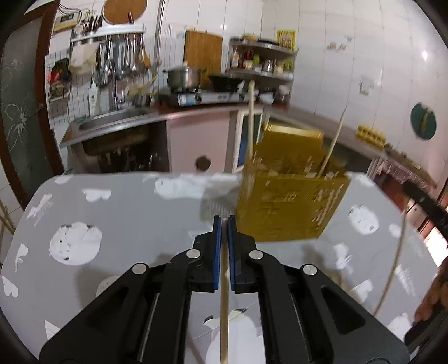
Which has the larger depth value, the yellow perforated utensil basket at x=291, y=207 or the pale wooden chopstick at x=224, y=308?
The yellow perforated utensil basket
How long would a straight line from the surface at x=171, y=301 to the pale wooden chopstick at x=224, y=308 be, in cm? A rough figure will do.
7 cm
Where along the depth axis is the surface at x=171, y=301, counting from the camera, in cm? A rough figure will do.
4 cm
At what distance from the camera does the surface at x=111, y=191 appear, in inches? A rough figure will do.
12 in
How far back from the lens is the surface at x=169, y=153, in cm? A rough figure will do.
104 cm
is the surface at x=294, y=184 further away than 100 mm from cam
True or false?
True
